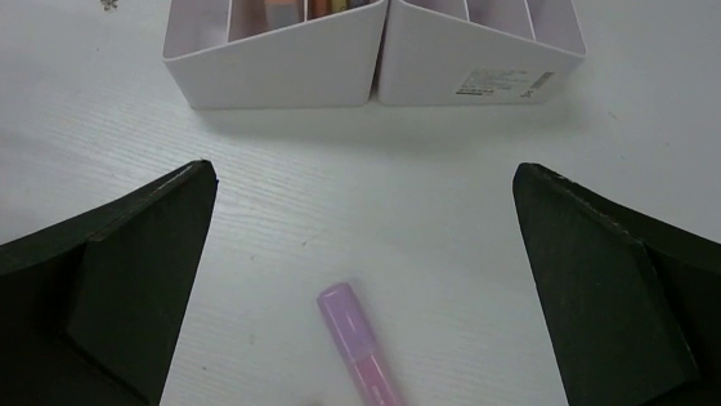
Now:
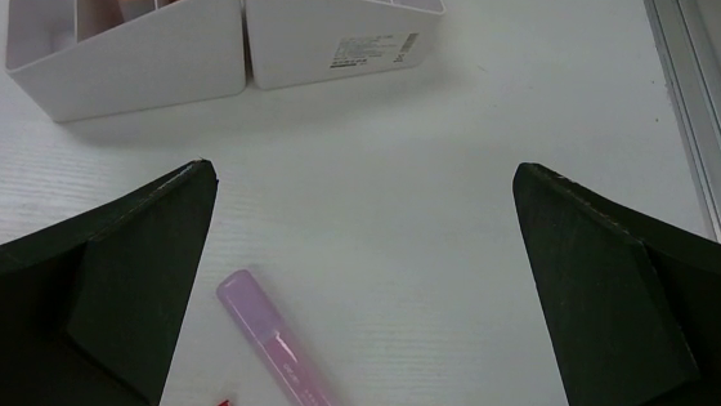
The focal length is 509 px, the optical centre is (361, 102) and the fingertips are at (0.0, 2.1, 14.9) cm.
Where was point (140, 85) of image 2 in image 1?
[273, 86]
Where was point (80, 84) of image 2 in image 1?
[221, 78]
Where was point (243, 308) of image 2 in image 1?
[341, 321]
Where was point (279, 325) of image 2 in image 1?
[372, 343]
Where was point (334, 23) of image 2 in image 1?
[470, 53]
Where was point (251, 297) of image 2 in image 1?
[349, 310]
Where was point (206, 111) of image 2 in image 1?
[327, 118]
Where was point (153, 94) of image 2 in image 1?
[282, 95]
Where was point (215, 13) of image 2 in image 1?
[358, 31]
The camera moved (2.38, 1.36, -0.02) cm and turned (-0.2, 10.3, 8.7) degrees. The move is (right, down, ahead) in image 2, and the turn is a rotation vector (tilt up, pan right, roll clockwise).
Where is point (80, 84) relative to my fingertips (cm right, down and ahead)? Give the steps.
Match in image 1: (221, 78)
Lens distortion: small, but the shift is too small to rely on once the turn is undone
Estimated depth ≈ 32.6 cm
Right of the camera ≈ -18.2 cm
Down from the camera ≈ -1.2 cm
Offset = (right, down, depth) − fingertips = (-18.2, -1.2, 32.6) − (0.0, 2.1, 14.9) = (-18.2, -3.3, 17.7) cm
Between the fingers? no
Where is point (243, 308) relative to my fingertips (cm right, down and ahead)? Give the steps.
Match in image 1: (341, 321)
Lens distortion: small
With the camera's turn undone = (341, 321) rotated by (0.2, -10.3, -8.7) degrees = (282, 330)
Shift in x = 282 − 243 = 39 px
Pixels from centre = 282 − 361 = -79 px
Depth = (focal length × move right − pixels from centre × move ahead) / shift = (509 × 2.38 − (-79) × (-0.02)) / 39 = (1211.42 − 1.58) / 39 = 1209.84 / 39 = 31.0 cm
Right of the camera ≈ -7.2 cm
Down from the camera ≈ 12.7 cm
Offset = (right, down, depth) − fingertips = (-7.2, 12.7, 31.0) − (0.0, 2.1, 14.9) = (-7.2, 10.6, 16.1) cm
Between the fingers? no
